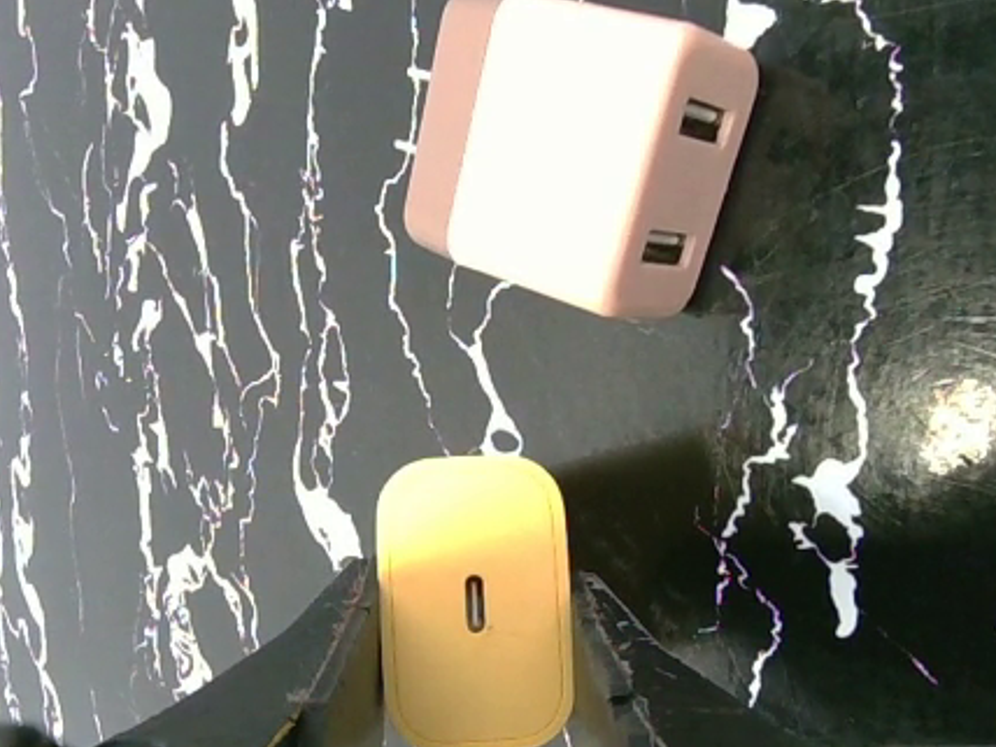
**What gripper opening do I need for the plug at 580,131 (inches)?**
That'd be about 1.9 inches.

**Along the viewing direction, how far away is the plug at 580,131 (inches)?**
5.0 inches.

